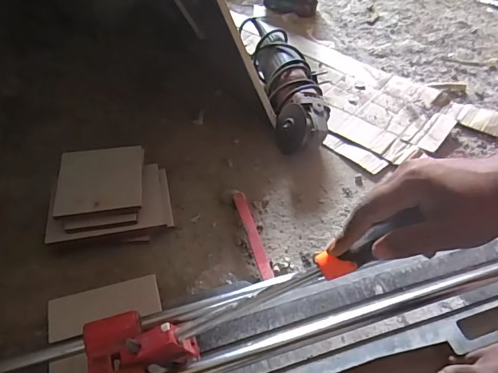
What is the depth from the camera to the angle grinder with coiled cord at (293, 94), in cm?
69.7
